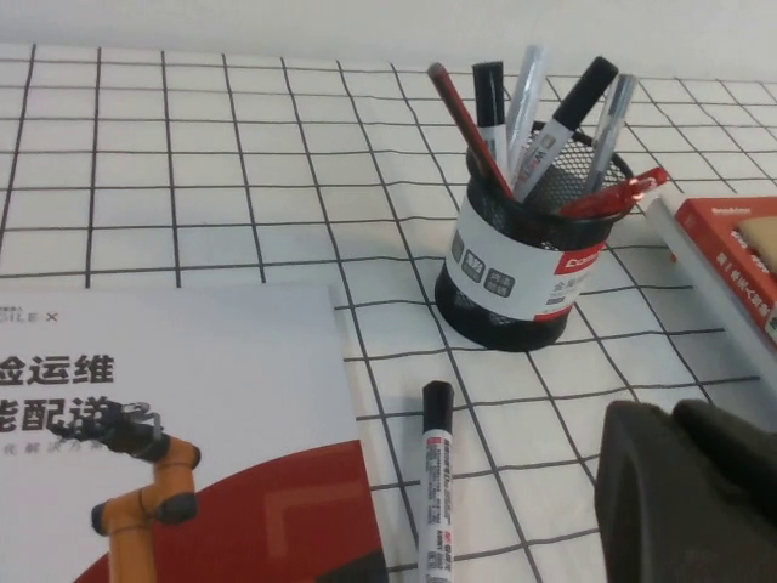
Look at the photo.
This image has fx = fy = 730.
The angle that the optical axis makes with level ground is 42°.
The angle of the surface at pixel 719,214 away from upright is 88°.
